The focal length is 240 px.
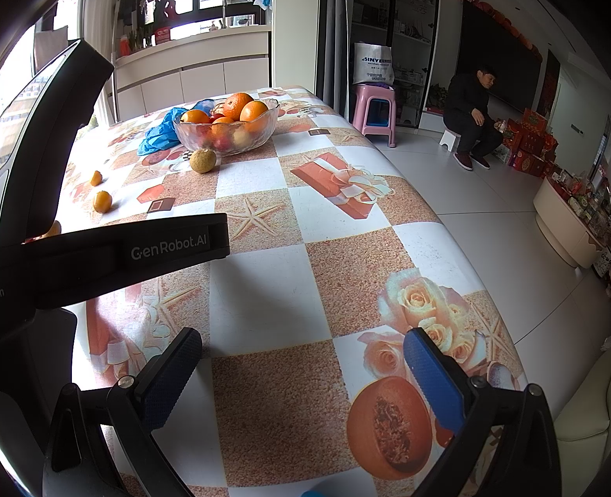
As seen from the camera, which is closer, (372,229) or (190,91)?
(372,229)

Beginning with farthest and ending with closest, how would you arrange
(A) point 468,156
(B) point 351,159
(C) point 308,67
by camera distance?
(A) point 468,156 > (C) point 308,67 > (B) point 351,159

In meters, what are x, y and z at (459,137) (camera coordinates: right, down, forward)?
(1.356, -1.008, 1.654)

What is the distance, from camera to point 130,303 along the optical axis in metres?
0.124

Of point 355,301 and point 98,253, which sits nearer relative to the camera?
point 98,253

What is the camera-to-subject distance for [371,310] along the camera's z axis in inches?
5.07

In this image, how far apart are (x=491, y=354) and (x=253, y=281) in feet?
0.504

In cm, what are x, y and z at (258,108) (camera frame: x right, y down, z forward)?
(-5.2, -15.4, 23.1)

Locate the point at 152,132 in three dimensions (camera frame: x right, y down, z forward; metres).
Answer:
(-0.228, -0.178, 0.278)

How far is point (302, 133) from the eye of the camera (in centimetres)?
29.2

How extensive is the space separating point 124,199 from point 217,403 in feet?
0.749

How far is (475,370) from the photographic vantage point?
9.7 cm

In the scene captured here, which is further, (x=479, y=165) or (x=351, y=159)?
(x=479, y=165)

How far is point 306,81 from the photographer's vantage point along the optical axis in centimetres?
126.9

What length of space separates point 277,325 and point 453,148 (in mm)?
2313

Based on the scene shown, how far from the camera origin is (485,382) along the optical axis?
0.058 m

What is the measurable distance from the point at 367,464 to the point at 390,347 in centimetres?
6.3

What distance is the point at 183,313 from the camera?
4.88 inches

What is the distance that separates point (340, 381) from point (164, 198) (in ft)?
0.694

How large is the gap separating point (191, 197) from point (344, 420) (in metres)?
0.208

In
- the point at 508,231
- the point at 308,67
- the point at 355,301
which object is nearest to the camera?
the point at 355,301

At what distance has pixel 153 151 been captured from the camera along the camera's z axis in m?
0.279

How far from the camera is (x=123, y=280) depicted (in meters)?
0.062
